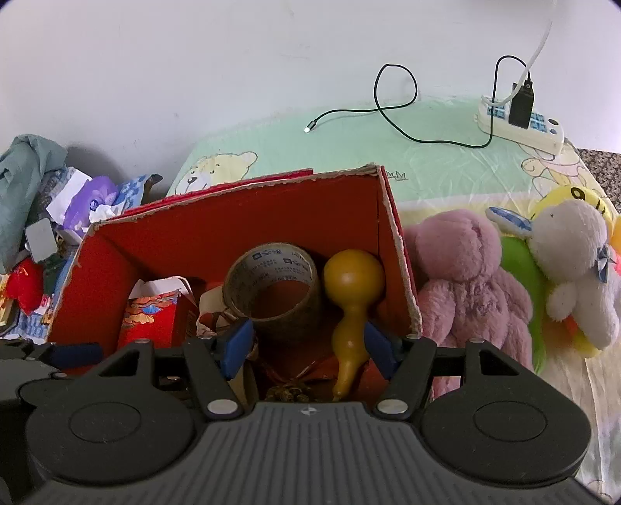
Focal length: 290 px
**hey which is further back, the yellow gourd located at (351, 287) or pixel (427, 336)**
the yellow gourd located at (351, 287)

**Compared with pixel (406, 309), is pixel (198, 162) closer to the camera?**
no

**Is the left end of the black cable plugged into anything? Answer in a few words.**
No, it is loose.

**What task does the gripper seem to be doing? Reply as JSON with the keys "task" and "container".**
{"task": "picking items out of a container or putting them in", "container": "large red box"}

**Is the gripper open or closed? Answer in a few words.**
It is open.

**In this photo, does the pink plush toy located at (470, 272) lie less than 70 mm from the point the shot was taken from?**
no

